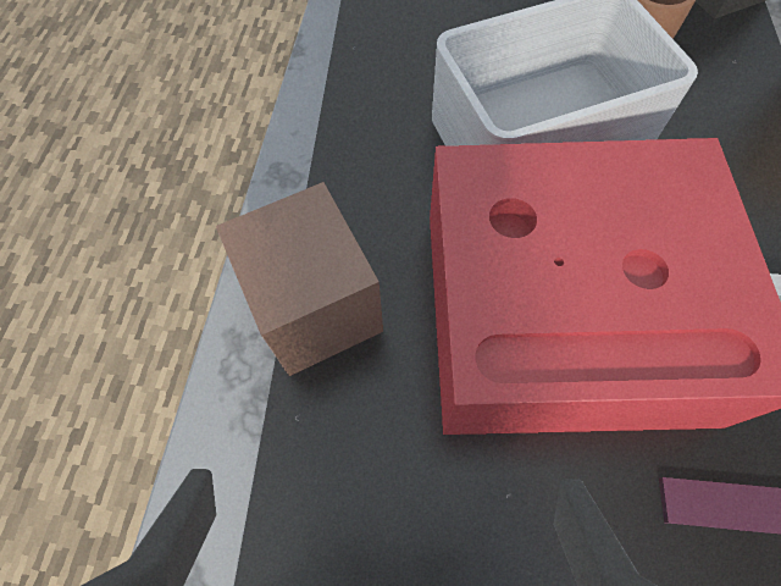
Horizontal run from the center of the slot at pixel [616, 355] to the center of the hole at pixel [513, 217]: 75 millimeters
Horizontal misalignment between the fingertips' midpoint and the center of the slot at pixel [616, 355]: 108 millimeters
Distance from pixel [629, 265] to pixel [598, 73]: 193 millimeters
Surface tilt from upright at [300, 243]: 90 deg
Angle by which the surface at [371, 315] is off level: 90 deg
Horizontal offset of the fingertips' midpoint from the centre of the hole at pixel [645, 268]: 148 millimeters
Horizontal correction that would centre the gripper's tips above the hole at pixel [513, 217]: 137 millimeters
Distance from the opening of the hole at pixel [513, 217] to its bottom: 13 millimeters
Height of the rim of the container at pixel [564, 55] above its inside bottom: 53 millimeters
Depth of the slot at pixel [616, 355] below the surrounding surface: 4 millimeters
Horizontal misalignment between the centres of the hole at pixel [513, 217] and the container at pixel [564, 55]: 121 millimeters
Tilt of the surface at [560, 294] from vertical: 90 deg
